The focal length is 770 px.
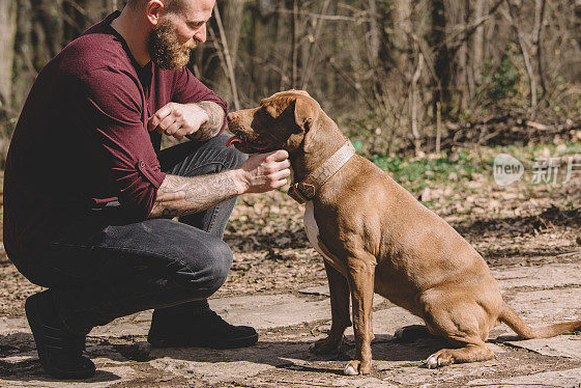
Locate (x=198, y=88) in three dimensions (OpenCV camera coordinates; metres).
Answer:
(-0.54, -0.61, 4.48)

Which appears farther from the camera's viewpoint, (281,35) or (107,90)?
(281,35)

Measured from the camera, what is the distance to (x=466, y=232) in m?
6.90

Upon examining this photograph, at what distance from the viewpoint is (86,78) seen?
11.2 ft

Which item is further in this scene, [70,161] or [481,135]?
[481,135]

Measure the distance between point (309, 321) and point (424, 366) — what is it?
1059mm

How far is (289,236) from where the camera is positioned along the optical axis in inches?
291

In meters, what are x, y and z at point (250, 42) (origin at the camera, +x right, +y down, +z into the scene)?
(-1.24, -4.66, 23.46)

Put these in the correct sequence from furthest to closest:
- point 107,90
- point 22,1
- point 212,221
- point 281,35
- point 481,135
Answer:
point 281,35
point 22,1
point 481,135
point 212,221
point 107,90

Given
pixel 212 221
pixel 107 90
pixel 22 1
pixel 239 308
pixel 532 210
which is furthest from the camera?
pixel 22 1

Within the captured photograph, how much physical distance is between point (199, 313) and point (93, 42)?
1.56 meters

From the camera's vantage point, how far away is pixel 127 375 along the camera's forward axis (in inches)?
148

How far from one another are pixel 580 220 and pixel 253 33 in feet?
58.0

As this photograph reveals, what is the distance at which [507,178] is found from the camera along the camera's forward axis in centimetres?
924

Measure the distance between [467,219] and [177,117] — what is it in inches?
165

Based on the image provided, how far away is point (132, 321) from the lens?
15.9 feet

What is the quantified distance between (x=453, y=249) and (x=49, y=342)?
2014mm

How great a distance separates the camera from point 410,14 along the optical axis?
10.6 metres

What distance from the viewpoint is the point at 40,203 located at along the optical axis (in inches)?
142

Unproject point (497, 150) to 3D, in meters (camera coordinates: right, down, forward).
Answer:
(2.93, -0.61, 10.76)

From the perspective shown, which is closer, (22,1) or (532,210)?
(532,210)

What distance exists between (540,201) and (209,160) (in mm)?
5009

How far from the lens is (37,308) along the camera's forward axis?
3756 millimetres
